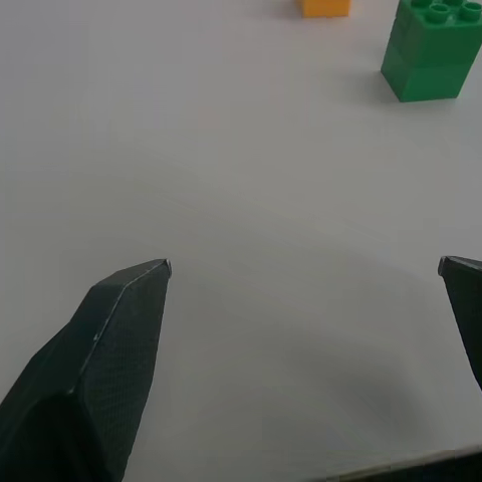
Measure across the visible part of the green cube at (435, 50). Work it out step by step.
Real size ≈ 3.9 cm
Opposite edges: (388, 38), (473, 61)
Size in the image = √((473 − 388)² + (61 − 38)²) = 88 px
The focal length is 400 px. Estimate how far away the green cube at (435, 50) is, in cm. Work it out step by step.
Depth = focal length × real size / size in the image = 400 × 3.9 / 88 = 17.7 cm
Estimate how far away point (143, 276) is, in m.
0.08
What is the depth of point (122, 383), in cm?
6.8
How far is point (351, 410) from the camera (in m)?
0.09
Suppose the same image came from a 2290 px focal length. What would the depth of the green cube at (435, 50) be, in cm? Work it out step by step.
Depth = focal length × real size / size in the image = 2290 × 3.9 / 88 = 101.5 cm
